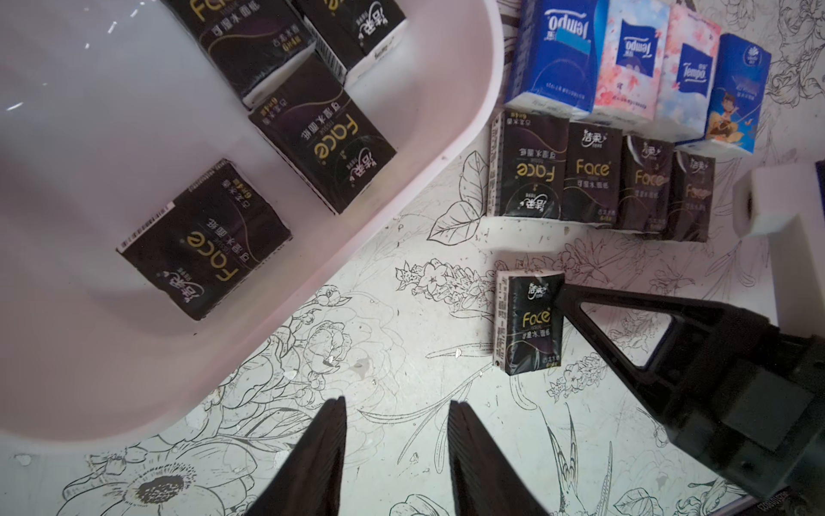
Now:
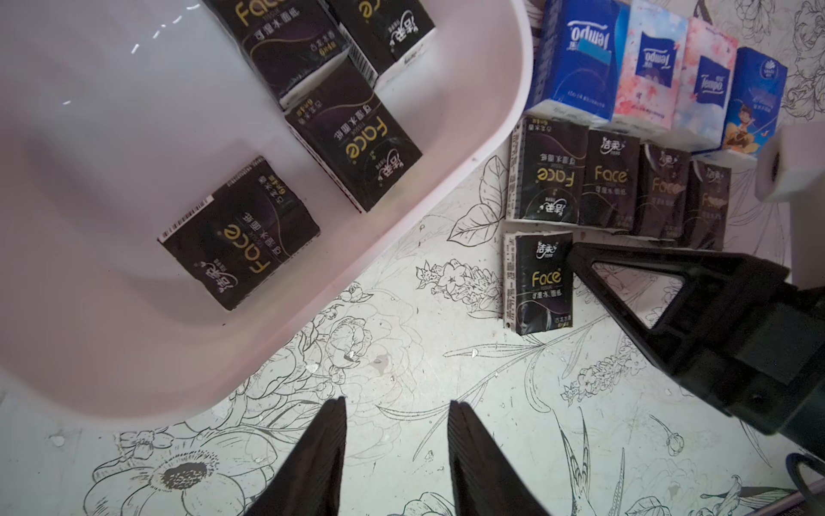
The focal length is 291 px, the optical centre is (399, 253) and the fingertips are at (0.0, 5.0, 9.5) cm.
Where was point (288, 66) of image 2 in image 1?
[249, 63]
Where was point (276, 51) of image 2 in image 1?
[236, 48]
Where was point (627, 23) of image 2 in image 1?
[607, 10]
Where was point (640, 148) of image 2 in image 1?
[622, 140]
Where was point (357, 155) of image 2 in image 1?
[326, 155]
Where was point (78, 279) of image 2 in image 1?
[34, 293]
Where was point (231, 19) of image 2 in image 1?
[186, 15]
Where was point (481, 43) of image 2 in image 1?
[452, 34]
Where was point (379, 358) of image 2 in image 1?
[359, 362]
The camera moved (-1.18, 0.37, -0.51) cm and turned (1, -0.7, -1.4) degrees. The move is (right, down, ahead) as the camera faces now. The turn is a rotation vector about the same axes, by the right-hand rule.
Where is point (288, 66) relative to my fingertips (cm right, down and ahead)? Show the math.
In image 1: (249, 63)
Lens distortion: small
With the camera's turn undone = (249, 63) rotated by (-1, 0.7, 1.4) degrees = (260, 68)
Disparity in x = 260 - 288 = -28 px
Pixels from centre = 260 - 399 = -139 px
Depth = (focal length * move right - pixels from centre * move ahead) / disparity = (291 * (-1.18) - (-139) * (-0.51)) / (-28) = (-343.38 - 70.89) / (-28) = -414.27 / (-28) = 14.8 cm
Right of the camera: about -5.7 cm
Down from the camera: about -9.0 cm
From the fingertips = (right, down, depth) - fingertips = (-5.7, -9.0, 14.8) - (0.0, 5.0, 9.5) = (-5.7, -14.0, 5.3) cm
Would closing now pinch that exact spot? no
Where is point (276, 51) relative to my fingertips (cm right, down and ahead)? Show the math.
In image 1: (236, 48)
Lens distortion: small
With the camera's turn undone = (236, 48) rotated by (-1, 0.7, 1.4) degrees = (247, 53)
Disparity in x = 247 - 276 = -29 px
Pixels from centre = 247 - 399 = -152 px
Depth = (focal length * move right - pixels from centre * move ahead) / disparity = (291 * (-1.18) - (-152) * (-0.51)) / (-29) = (-343.38 - 77.52) / (-29) = -420.9 / (-29) = 14.5 cm
Right of the camera: about -6.1 cm
Down from the camera: about -9.4 cm
From the fingertips = (right, down, depth) - fingertips = (-6.1, -9.4, 14.5) - (0.0, 5.0, 9.5) = (-6.1, -14.4, 5.0) cm
Would closing now pinch that exact spot? no
